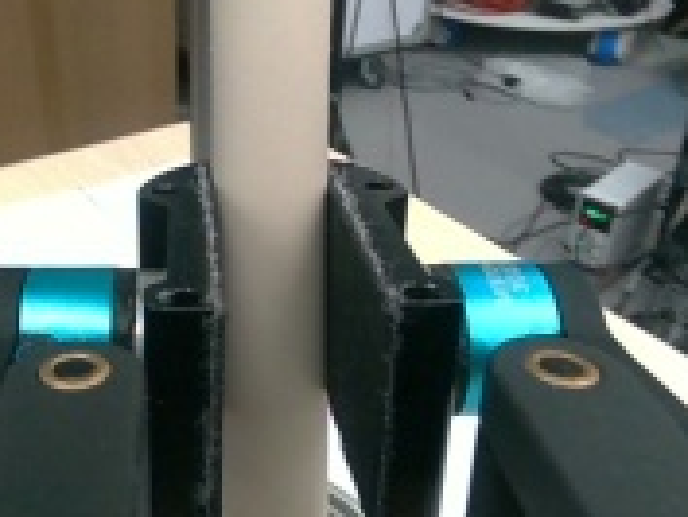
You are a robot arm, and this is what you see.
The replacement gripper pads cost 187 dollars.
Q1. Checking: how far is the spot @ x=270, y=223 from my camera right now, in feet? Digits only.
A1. 0.3

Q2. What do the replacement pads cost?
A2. The replacement pads cost 187 dollars.

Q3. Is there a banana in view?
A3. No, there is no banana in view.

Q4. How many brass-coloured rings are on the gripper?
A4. Two rings.

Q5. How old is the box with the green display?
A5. Can't tell from the photo.

